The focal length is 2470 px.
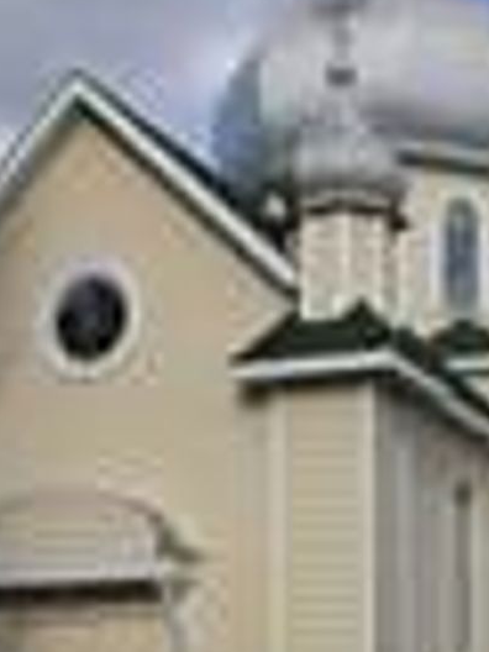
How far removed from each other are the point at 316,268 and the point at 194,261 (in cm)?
142

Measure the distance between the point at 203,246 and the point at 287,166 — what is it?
192 inches

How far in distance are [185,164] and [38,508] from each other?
333cm

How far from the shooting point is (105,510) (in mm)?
21560

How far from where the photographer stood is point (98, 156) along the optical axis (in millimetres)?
22468

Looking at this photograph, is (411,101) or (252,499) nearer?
(252,499)

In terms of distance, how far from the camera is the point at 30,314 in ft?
74.2

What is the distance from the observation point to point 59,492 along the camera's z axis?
72.1 feet

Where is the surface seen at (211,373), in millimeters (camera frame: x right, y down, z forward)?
(-282, 410, 21281)

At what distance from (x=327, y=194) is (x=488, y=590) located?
16.9 feet

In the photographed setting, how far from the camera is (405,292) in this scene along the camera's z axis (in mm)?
28057

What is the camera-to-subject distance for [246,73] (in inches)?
1153

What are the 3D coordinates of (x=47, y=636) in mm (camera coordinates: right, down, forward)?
(-1768, 2788, 22149)

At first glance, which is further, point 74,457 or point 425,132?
point 425,132

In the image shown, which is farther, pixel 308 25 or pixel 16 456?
pixel 308 25

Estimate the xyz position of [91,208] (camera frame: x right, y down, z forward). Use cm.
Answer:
(-138, -107, 2236)

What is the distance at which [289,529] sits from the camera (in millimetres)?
20302

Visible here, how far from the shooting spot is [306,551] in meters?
20.2

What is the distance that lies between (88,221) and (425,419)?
11.7 ft

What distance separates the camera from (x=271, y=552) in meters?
20.5

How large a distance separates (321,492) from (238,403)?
4.25ft
